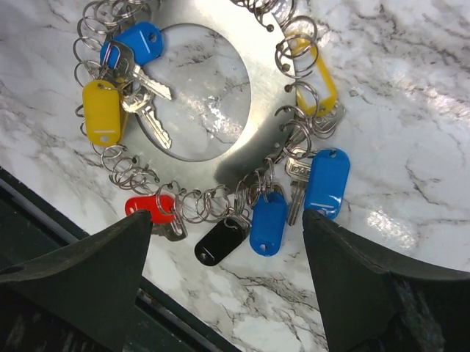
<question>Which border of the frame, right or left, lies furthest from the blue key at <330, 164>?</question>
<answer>left</answer>
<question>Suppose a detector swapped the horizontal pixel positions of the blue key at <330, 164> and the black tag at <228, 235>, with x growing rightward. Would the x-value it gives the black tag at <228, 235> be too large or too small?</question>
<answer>too large</answer>
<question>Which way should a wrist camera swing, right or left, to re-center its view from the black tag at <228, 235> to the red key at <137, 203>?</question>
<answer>left</answer>
